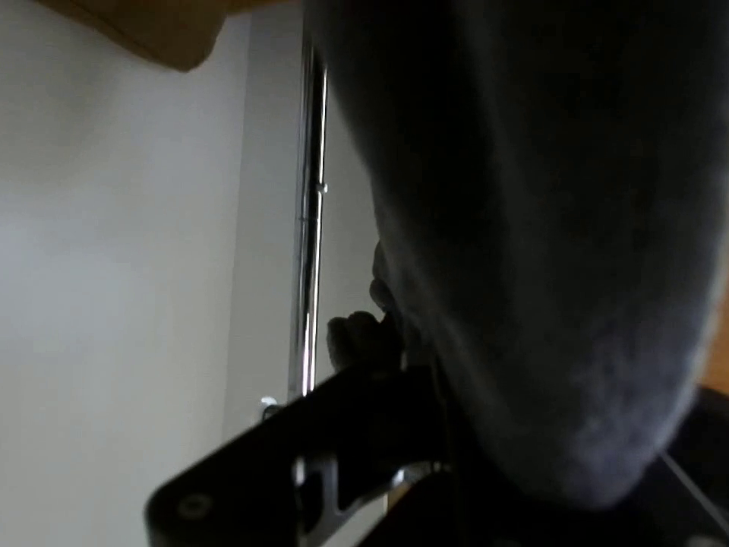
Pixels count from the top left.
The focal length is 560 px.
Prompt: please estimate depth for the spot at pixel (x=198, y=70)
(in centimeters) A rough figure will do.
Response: It's about 182 cm away.

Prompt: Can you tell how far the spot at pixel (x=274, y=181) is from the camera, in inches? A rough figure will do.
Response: Estimated at 79 in.

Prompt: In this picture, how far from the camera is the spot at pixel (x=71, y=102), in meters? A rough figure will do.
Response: Estimated at 1.46 m.

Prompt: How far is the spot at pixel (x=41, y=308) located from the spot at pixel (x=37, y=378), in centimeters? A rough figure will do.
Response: Roughly 18 cm.

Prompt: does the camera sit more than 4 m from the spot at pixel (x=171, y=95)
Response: No.

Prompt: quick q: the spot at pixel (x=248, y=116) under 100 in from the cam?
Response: Yes.

